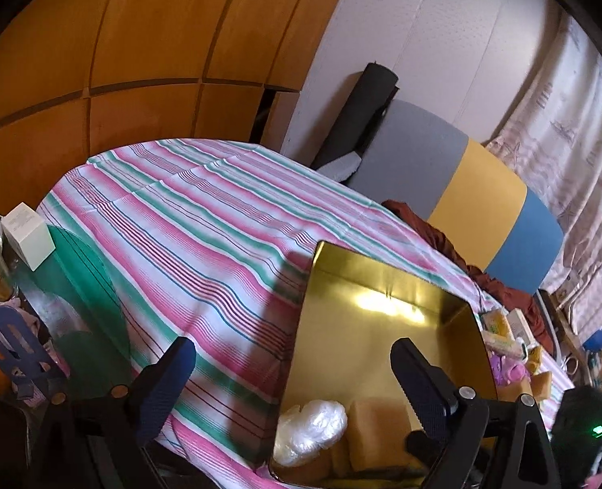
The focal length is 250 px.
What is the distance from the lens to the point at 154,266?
253mm

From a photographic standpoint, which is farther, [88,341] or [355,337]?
[355,337]

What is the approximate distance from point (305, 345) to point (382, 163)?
3.078ft

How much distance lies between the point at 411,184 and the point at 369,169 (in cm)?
19.3

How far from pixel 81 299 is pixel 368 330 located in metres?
0.346

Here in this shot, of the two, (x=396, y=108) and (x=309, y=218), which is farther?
(x=396, y=108)

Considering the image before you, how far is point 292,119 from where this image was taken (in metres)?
1.338

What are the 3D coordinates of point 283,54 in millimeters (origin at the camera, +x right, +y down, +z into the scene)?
(-66, -854, 867)

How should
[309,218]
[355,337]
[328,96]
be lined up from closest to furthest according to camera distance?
1. [355,337]
2. [309,218]
3. [328,96]

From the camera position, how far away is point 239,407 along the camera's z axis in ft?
0.568

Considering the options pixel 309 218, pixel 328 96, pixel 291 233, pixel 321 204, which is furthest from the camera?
pixel 328 96

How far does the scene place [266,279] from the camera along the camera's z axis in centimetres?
29.9

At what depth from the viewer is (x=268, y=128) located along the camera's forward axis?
113.7cm

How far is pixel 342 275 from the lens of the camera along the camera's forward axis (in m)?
0.345

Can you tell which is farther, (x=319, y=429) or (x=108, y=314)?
(x=108, y=314)

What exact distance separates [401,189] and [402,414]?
3.163 feet

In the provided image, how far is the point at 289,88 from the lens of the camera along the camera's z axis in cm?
110.1

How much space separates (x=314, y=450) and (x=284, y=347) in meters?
0.113

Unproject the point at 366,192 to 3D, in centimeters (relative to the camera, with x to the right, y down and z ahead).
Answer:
(28.7, -23.2, 104.6)

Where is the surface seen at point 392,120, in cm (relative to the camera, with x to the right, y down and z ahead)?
(39.9, -55.0, 93.5)

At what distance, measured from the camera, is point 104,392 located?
13.5 cm

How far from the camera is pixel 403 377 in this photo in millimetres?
89

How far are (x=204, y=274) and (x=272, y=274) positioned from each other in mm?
86
